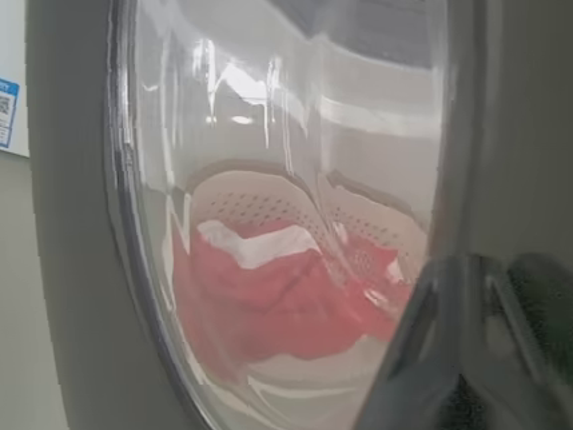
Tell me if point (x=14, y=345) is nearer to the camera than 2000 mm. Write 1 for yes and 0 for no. 1
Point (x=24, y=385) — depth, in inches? 26 in
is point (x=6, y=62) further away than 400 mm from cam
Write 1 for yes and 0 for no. 1
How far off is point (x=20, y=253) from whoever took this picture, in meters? 0.70 m
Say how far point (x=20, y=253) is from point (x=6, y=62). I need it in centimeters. 18 cm
